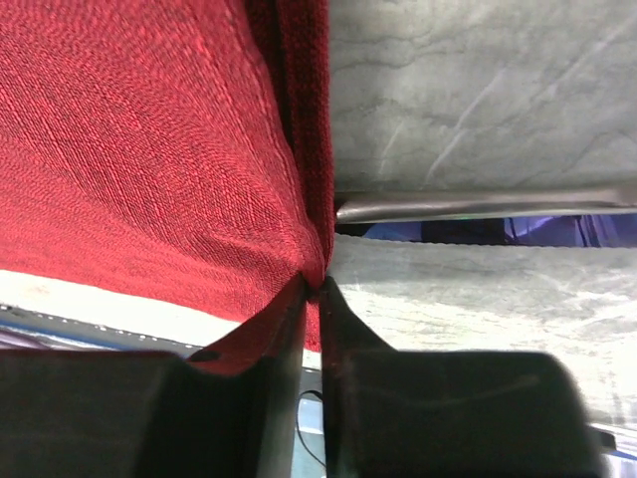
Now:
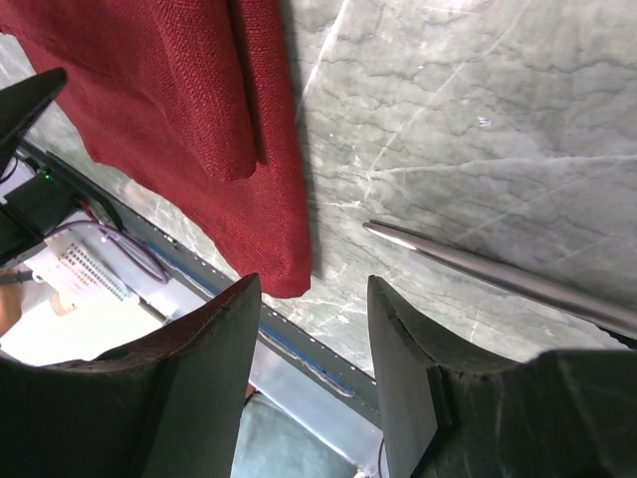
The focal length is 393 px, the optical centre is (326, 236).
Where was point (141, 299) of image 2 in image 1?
hidden
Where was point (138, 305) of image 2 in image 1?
hidden
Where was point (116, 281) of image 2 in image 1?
hidden
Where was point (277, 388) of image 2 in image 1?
hidden
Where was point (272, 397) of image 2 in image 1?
hidden
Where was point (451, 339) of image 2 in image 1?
on the gripper
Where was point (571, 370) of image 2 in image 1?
on the gripper
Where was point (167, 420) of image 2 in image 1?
on the gripper
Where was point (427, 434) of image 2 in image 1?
on the gripper
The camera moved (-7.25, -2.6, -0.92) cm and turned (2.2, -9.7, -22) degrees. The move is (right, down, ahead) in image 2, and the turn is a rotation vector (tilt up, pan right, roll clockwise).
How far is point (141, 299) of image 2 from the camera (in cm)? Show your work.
Match in image 1: hidden, so can't triangulate
Depth by eye: about 105.3 cm
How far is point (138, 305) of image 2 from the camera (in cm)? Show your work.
Match in image 1: hidden, so can't triangulate
Depth by eye: about 108.3 cm
